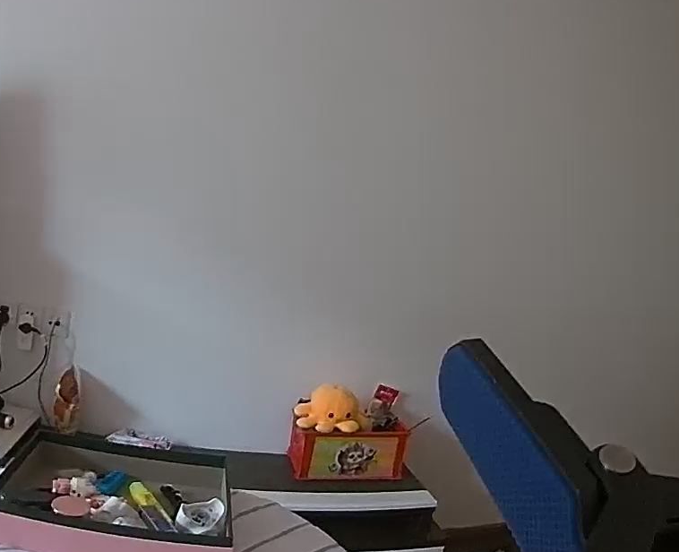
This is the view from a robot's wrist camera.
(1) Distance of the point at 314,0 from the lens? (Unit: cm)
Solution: 166.0 cm
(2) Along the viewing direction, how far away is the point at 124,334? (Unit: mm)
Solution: 1561 mm
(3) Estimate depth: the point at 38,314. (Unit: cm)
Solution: 149.3 cm
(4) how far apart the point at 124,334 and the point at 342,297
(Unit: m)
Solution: 0.674 m
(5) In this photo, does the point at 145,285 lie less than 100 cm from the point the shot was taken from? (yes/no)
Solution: no
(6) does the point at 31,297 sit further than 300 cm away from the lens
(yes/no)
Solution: no
